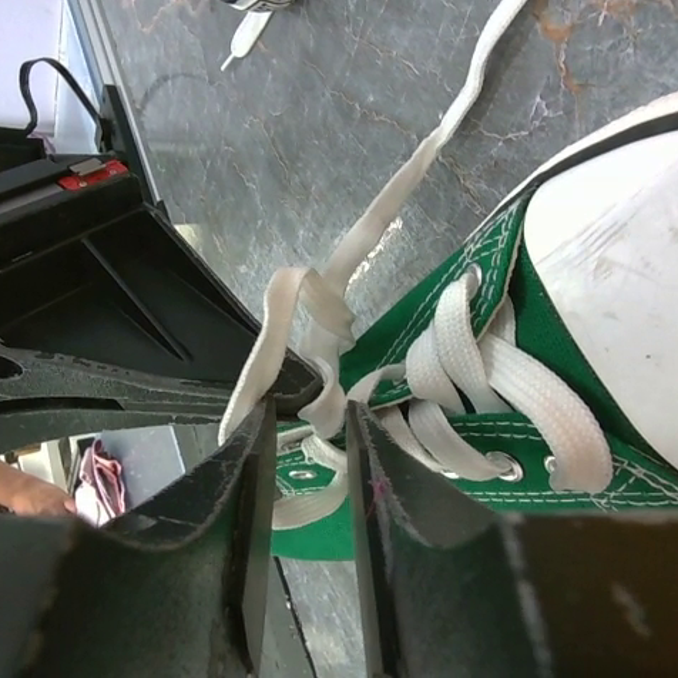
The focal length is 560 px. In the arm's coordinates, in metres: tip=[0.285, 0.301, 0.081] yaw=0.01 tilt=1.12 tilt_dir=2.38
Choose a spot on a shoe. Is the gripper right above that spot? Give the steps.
Shoe: at (583, 363)
Where the gripper would land: (486, 376)
Error right in the image ~ 0.058 m
Error up in the image ~ 0.022 m
Image right, in the arm's axes = (cos(yaw), sin(yaw)) = (cos(0.01), sin(0.01)) = (1.000, 0.010)
Image up, in the arm's axes = (-sin(yaw), cos(yaw)) = (-0.010, 1.000)
Move = error right * image right + error up * image up = 0.058 * (1.000, 0.010) + 0.022 * (-0.010, 1.000) = (0.058, 0.023) m
Target = tip + move = (0.285, 0.301) + (0.058, 0.023) = (0.343, 0.324) m
Length of the move = sqrt(0.058**2 + 0.023**2) = 0.062 m
Lined up (within 0.02 m)? 0.062 >= 0.02, so no
